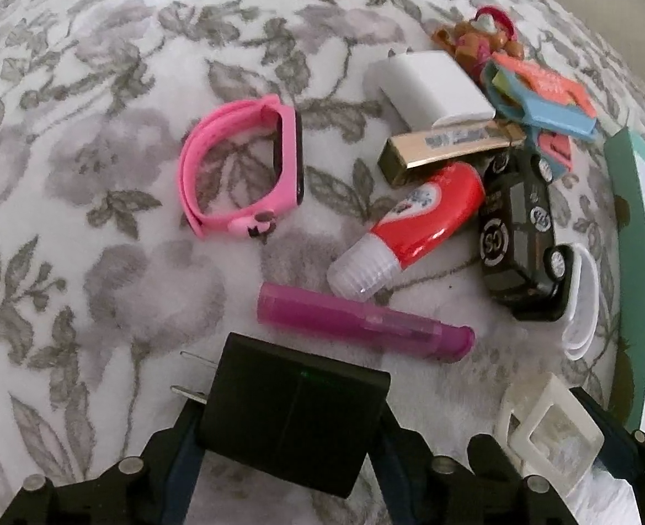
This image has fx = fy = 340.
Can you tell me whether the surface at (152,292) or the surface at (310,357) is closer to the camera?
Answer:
the surface at (310,357)
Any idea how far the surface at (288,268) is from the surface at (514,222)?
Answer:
92 mm
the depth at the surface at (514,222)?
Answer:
117 mm
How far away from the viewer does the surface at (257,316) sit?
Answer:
115 mm
